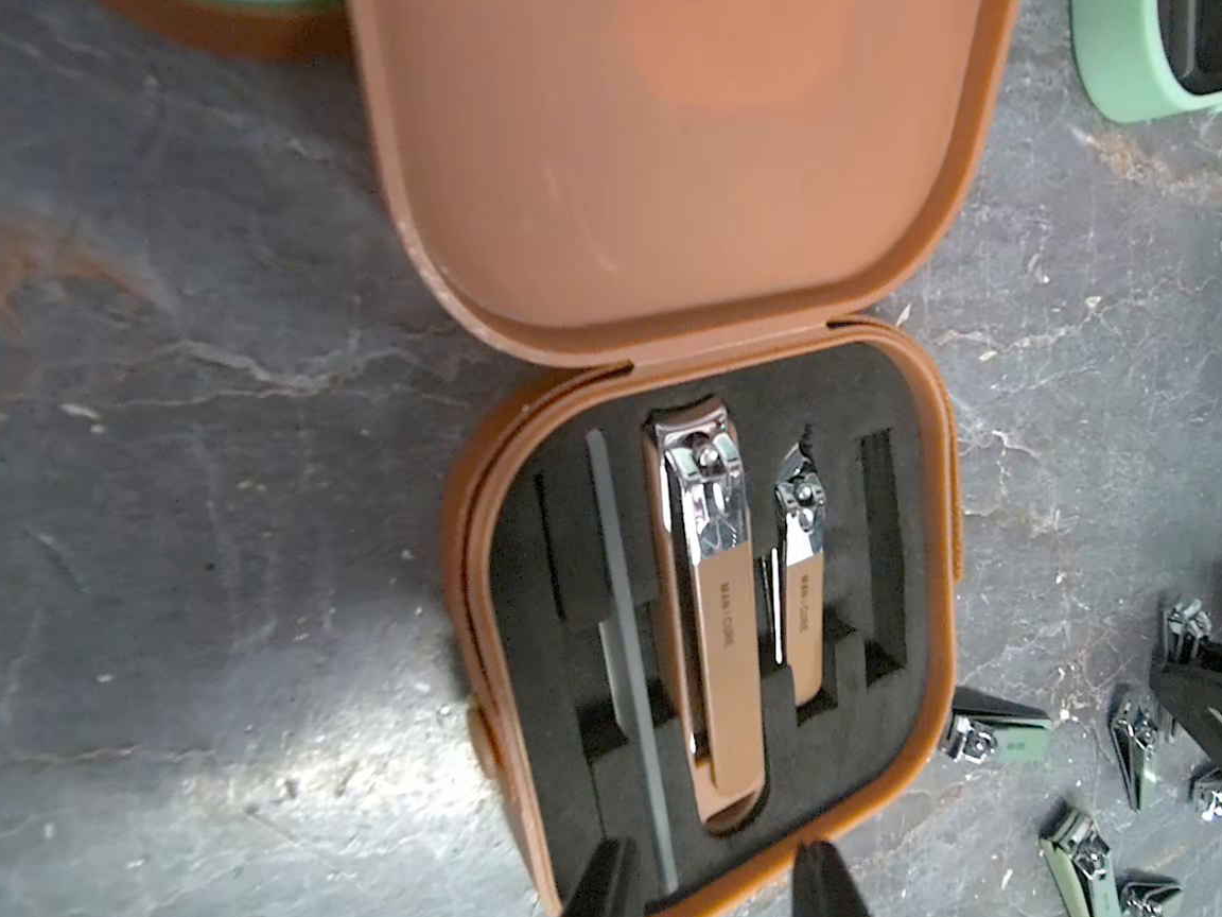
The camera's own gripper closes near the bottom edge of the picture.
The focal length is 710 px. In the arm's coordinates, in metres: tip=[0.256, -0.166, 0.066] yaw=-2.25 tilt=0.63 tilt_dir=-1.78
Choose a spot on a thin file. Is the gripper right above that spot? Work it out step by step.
Thin file: pixel (629, 636)
Going straight down, the gripper lands at: (586, 739)
Offset right in the picture: about 0.008 m
Offset up in the picture: about 0.017 m
Picture right, in the arm's axes = (cos(yaw), sin(yaw)) = (cos(-2.25), sin(-2.25)) = (-0.628, -0.778)
Picture up, in the arm's axes = (-sin(yaw), cos(yaw)) = (0.778, -0.628)
Move = offset right * picture right + offset up * picture up = 0.008 * (-0.628, -0.778) + 0.017 * (0.778, -0.628) = (0.008, -0.017) m
New position = tip + move = (0.256, -0.166) + (0.008, -0.017) = (0.264, -0.183) m
Length of the move = sqrt(0.008^2 + (-0.017)^2) = 0.019 m
Lined up (within 0.02 m)? 0.019 < 0.02, so yes
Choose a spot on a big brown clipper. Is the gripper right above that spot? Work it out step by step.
Big brown clipper: pixel (714, 581)
Going straight down, the gripper lands at: (586, 739)
Offset right in the picture: about 0.025 m
Offset up in the picture: about 0.025 m
Picture right, in the arm's axes = (cos(yaw), sin(yaw)) = (cos(-2.25), sin(-2.25)) = (-0.628, -0.778)
Picture up, in the arm's axes = (-sin(yaw), cos(yaw)) = (0.778, -0.628)
Move = offset right * picture right + offset up * picture up = 0.025 * (-0.628, -0.778) + 0.025 * (0.778, -0.628) = (0.004, -0.035) m
New position = tip + move = (0.256, -0.166) + (0.004, -0.035) = (0.260, -0.201) m
Length of the move = sqrt(0.004^2 + (-0.035)^2) = 0.035 m
Lined up (within 0.02 m)? 0.035 >= 0.02, so no
